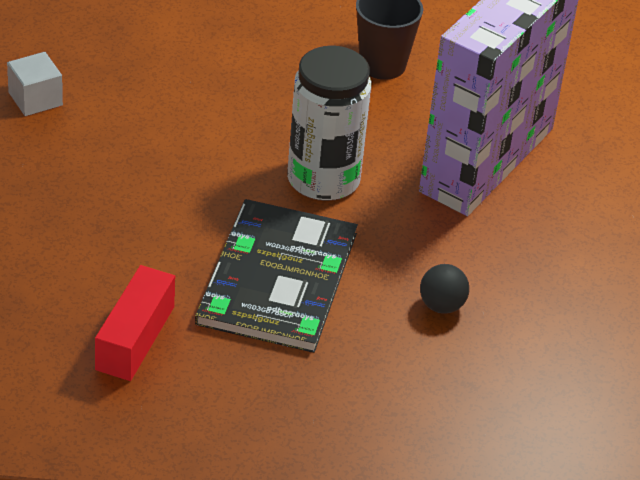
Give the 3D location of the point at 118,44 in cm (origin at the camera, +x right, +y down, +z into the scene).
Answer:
(-22.4, -21.7, 221.1)

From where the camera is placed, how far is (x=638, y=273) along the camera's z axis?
2.004m

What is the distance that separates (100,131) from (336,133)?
27.7 centimetres

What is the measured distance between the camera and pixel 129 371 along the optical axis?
1841mm

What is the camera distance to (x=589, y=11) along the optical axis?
231.7cm

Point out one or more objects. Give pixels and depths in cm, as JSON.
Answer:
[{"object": "jar", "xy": [329, 122], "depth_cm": 196.9}, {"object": "ball", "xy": [444, 288], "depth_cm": 191.0}]

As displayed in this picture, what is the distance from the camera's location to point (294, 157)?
6.648 ft

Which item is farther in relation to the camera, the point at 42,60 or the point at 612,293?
the point at 42,60

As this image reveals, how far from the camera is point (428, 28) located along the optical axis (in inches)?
89.46

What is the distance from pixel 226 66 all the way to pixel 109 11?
0.529 feet

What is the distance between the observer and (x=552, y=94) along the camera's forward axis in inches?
82.80

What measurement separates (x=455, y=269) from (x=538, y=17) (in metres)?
0.264

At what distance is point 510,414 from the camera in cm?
185.4

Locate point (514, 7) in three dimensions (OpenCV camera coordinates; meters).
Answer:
(0.192, -0.230, 1.969)

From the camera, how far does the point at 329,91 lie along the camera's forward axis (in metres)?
1.946

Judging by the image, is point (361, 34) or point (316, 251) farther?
point (361, 34)

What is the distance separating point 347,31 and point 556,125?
0.269m
